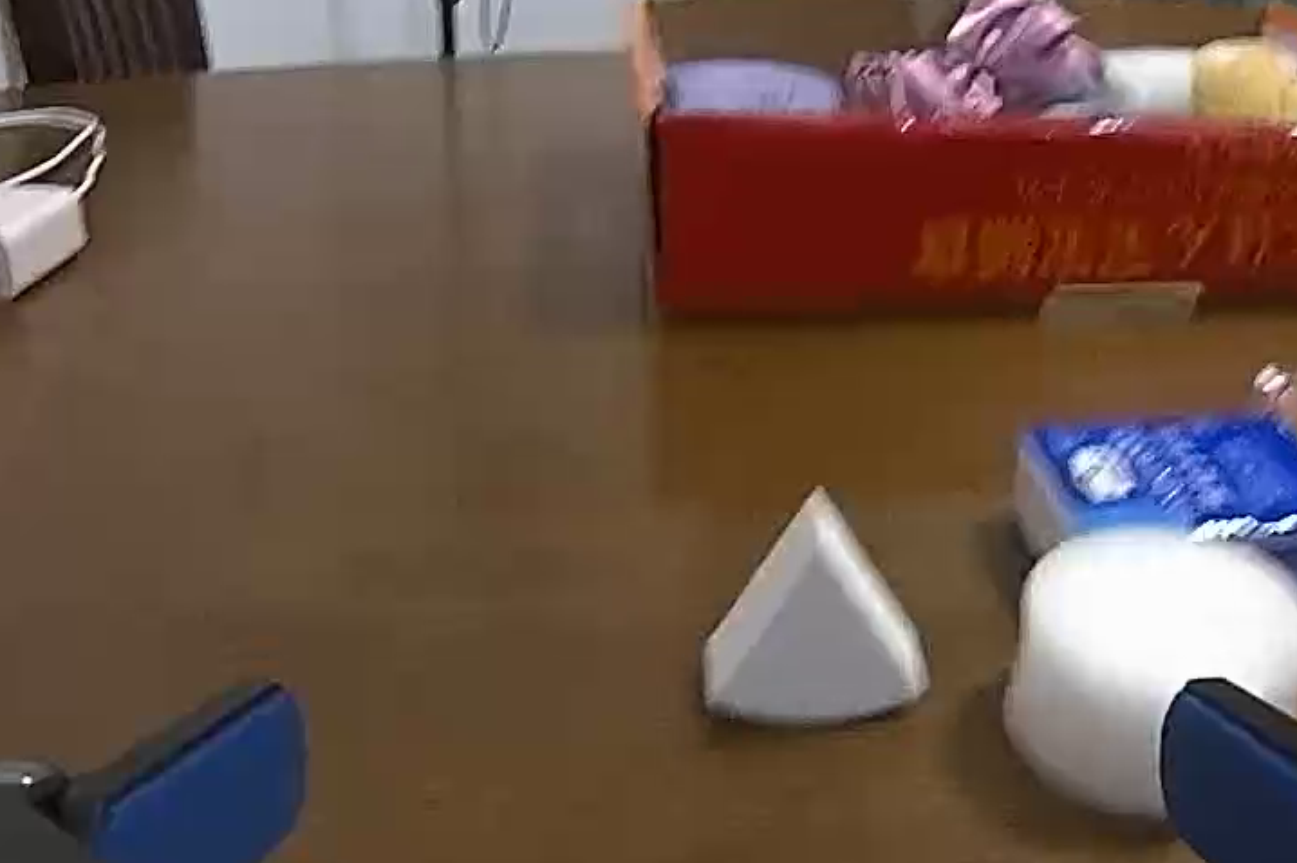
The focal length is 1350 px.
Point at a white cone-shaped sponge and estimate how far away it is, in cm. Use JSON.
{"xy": [811, 620], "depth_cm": 25.6}
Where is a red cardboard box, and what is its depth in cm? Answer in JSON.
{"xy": [1079, 241], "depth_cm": 44.3}
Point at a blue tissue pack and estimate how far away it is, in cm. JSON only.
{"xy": [1187, 493], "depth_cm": 29.7}
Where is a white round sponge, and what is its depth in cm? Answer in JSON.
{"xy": [1151, 647], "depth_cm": 23.7}
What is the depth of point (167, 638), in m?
0.288
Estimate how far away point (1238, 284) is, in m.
0.457
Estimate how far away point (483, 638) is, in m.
0.293
